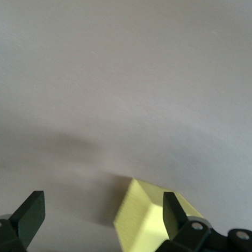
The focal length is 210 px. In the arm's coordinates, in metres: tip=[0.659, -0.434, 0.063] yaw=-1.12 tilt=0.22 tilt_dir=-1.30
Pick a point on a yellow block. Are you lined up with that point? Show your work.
Yellow block: pixel (144, 220)
Going straight down, the gripper lands at: (94, 174)
Gap right in the picture: about 0.040 m
Gap up in the picture: about -0.028 m
Picture right, in the arm's axes = (cos(yaw), sin(yaw)) = (cos(-1.12), sin(-1.12)) = (0.436, -0.900)
Picture up, in the arm's axes = (-sin(yaw), cos(yaw)) = (0.900, 0.436)
Move = gap right * picture right + gap up * picture up = 0.040 * (0.436, -0.900) + (-0.028) * (0.900, 0.436) = (-0.008, -0.048) m
Goal = tip + move = (0.659, -0.434) + (-0.008, -0.048) = (0.651, -0.482) m
Distance to move = sqrt((-0.008)^2 + (-0.048)^2) = 0.049 m
Lined up (within 0.02 m)? 0.049 >= 0.02, so no
